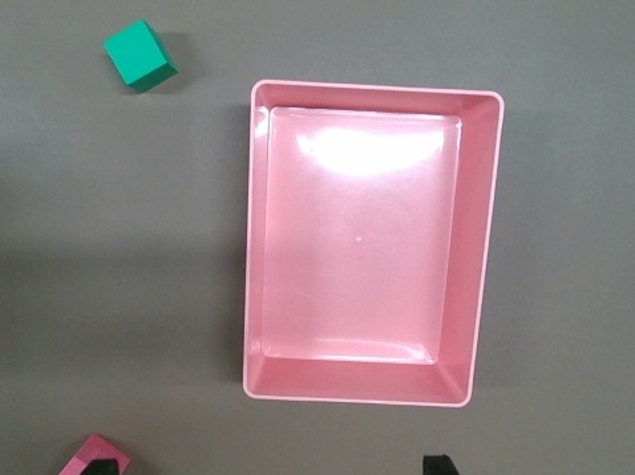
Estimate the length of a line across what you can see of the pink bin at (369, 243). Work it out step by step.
Physical size ≈ 32.5 cm
Edges: (361, 401), (378, 87)
Size in the image = √((378 - 361)² + (401 - 87)²) = 314 px
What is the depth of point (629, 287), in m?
0.62
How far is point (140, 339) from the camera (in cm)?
63.6
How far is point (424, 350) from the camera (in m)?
0.64
